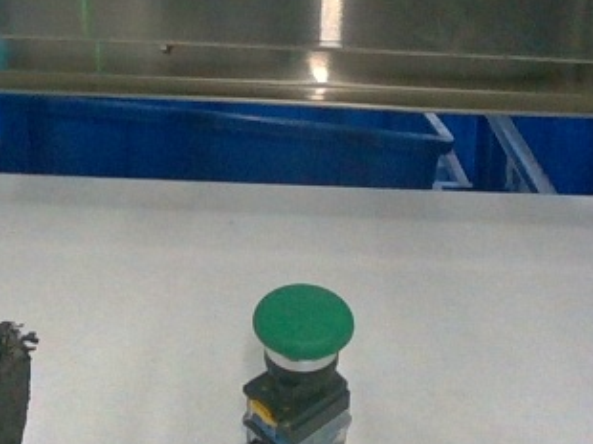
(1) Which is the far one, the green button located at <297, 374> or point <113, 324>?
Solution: Point <113, 324>
